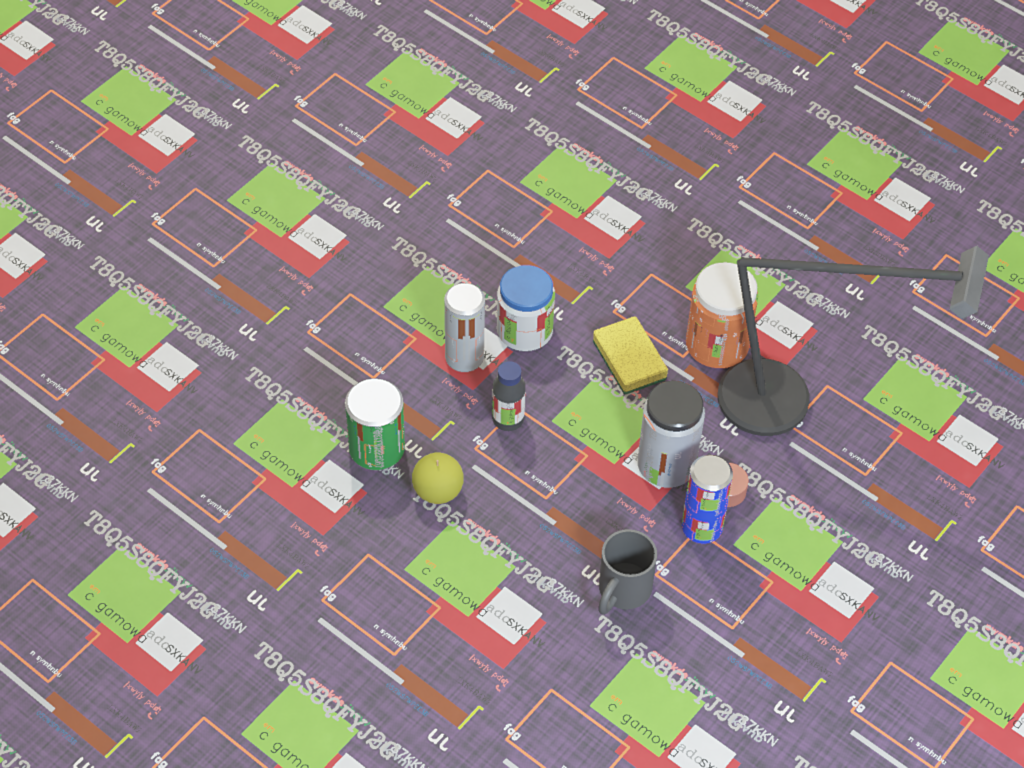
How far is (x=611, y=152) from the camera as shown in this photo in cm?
309.4

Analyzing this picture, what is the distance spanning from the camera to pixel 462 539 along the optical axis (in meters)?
2.702

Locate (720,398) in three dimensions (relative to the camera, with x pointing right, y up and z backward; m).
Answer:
(0.279, -0.019, -2.821)

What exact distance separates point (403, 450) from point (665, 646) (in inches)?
17.17

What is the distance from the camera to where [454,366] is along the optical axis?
2848mm

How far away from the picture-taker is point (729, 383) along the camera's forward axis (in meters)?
2.832

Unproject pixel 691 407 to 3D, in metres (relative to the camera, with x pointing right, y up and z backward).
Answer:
(0.226, -0.030, -2.655)

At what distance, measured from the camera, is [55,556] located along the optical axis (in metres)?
2.676

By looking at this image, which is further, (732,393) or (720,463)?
(732,393)

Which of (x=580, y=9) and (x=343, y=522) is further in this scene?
(x=580, y=9)

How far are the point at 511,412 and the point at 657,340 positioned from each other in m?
0.257

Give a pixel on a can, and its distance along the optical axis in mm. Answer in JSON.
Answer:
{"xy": [464, 327], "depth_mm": 2771}

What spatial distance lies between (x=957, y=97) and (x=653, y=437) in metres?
0.861

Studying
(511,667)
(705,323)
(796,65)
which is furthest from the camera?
(796,65)

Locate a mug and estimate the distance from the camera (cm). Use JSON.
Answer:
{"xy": [626, 570], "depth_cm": 267.6}

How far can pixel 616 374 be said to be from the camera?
111.81 inches

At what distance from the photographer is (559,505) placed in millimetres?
2735

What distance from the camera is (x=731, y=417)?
280.4 cm

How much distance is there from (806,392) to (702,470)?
28.5cm
